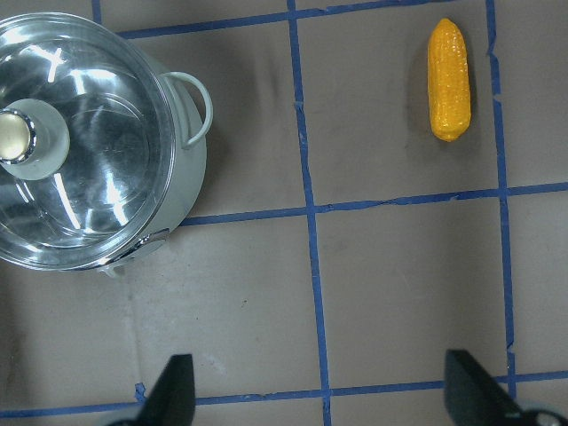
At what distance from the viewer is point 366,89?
0.50m

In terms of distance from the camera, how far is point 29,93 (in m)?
0.44

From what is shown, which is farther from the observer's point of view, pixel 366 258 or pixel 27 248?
pixel 366 258

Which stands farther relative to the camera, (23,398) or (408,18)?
(23,398)

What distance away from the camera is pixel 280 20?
49.7 centimetres

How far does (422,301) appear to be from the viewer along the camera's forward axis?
515mm

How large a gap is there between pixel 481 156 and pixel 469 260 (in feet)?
0.42

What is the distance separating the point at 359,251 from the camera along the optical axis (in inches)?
20.24

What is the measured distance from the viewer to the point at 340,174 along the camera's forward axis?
50.8 centimetres

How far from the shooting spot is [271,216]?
51.6 cm

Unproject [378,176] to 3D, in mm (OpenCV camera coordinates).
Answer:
(110, -42, 506)

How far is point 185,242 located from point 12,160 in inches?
8.89

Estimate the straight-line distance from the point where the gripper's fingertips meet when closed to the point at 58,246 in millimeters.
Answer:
350

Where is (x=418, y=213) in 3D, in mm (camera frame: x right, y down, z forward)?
(160, 4, 508)

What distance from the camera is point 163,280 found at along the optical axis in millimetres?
528

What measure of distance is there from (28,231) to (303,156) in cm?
31.2

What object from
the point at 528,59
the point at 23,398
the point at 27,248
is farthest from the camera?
the point at 23,398

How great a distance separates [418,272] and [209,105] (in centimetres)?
32.0

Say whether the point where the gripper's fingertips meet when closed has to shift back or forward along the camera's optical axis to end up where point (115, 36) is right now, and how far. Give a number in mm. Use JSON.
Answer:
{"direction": "forward", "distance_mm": 209}

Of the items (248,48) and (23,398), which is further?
(23,398)

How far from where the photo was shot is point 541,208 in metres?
0.50

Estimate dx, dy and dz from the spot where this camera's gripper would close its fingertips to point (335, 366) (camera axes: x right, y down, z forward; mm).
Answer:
(49, 140, 367)

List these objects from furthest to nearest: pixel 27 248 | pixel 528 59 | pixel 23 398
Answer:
1. pixel 23 398
2. pixel 528 59
3. pixel 27 248

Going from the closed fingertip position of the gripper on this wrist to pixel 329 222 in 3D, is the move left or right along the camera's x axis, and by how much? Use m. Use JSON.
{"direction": "right", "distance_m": 0.040}

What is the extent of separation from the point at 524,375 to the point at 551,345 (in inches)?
2.02

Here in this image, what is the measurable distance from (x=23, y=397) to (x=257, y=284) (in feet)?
1.17

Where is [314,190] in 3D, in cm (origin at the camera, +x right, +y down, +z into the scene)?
(3.1, -2.5, 51.1)
